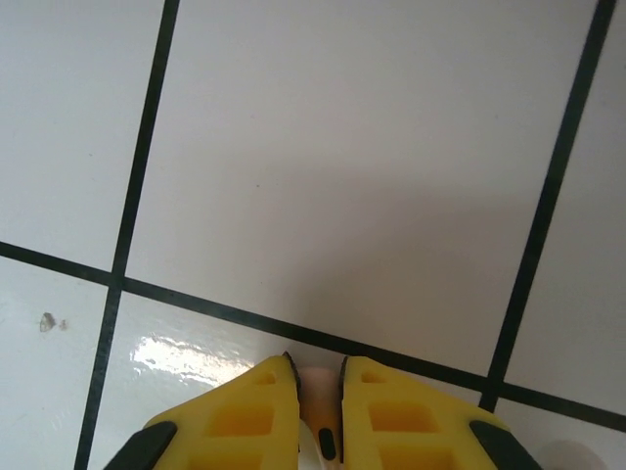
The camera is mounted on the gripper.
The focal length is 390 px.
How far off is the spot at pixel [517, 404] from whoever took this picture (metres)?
0.092 metres
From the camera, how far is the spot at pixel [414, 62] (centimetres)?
9.0 centimetres
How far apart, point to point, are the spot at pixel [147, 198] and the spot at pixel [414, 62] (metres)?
0.075 metres
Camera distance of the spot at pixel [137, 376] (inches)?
4.1 inches
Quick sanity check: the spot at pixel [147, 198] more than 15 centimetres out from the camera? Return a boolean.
false
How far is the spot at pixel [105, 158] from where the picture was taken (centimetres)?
10.1 centimetres
